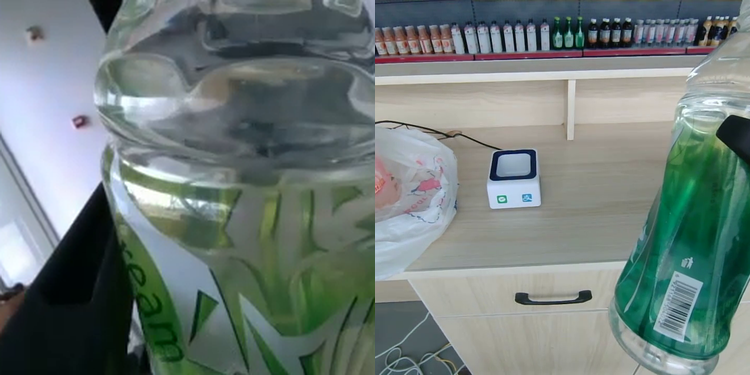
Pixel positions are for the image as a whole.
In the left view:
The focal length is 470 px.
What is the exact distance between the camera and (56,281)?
90 millimetres

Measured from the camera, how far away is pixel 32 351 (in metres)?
0.076

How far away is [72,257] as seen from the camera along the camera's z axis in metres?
0.094

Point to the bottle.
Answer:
[272,168]

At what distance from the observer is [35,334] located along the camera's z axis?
7.9 centimetres
